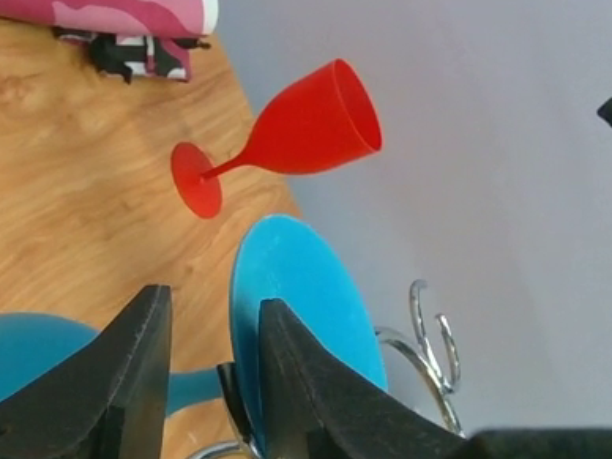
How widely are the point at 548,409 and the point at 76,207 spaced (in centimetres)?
68.2

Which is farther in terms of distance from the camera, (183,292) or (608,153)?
(608,153)

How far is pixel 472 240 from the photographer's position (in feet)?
2.78

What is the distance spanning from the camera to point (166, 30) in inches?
21.56

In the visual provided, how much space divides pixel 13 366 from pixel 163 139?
1.381ft

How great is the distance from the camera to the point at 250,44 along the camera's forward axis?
82.8cm

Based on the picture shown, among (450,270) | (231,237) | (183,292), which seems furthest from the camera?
(450,270)

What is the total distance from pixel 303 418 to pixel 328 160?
48.4cm

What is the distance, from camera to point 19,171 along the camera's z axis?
16.63 inches

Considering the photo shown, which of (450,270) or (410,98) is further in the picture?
(450,270)

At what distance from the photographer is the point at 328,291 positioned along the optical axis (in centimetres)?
18.5

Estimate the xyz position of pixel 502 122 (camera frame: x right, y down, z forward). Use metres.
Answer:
(0.215, -0.120, 0.789)

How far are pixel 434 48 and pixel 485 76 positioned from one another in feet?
0.21

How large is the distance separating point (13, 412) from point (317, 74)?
0.50 metres

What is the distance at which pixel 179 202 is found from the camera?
58.3 cm

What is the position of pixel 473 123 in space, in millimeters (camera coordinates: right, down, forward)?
(186, -119, 796)

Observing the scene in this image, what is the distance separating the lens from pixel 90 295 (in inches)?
17.64

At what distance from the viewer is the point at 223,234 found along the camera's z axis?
2.082 feet

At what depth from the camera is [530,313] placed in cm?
86.2

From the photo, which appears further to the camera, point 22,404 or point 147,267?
point 147,267

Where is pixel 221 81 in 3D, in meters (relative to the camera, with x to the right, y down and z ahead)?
(-0.094, -0.162, 0.738)

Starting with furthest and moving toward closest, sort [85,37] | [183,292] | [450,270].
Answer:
[450,270], [183,292], [85,37]

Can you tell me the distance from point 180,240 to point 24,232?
0.17m
